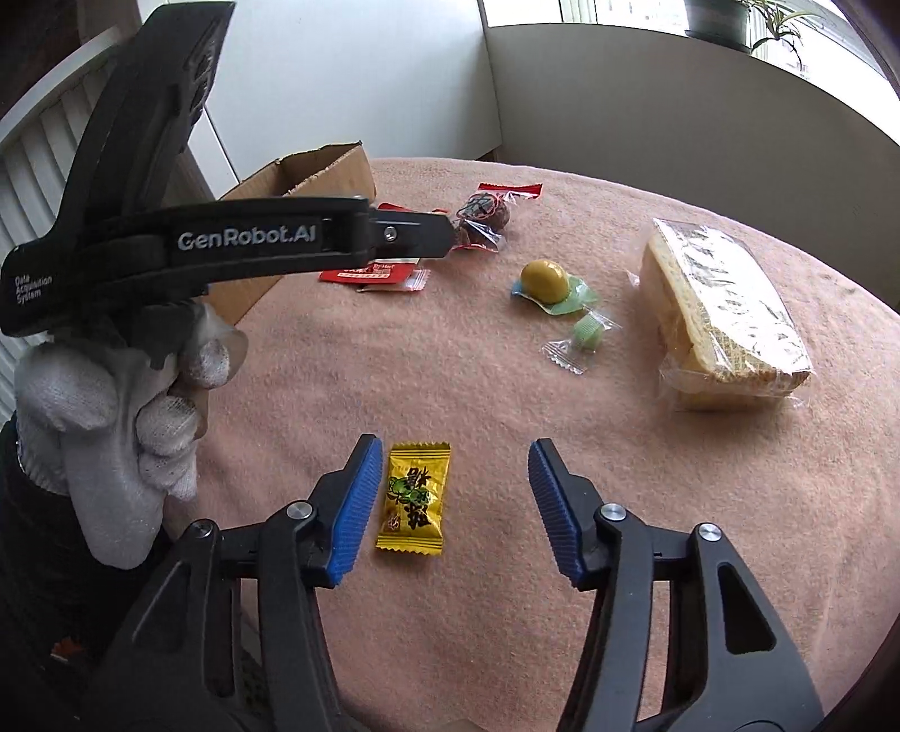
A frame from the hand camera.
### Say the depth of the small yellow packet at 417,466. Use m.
Approximately 0.140m.

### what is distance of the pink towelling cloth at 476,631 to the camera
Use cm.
It's about 9.7cm away.

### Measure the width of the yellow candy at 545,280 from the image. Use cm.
Looks like 2.9cm.

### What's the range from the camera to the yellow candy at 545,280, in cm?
Looks like 18.8cm.

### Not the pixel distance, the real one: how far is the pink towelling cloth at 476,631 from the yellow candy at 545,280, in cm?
They're about 17.5cm apart.

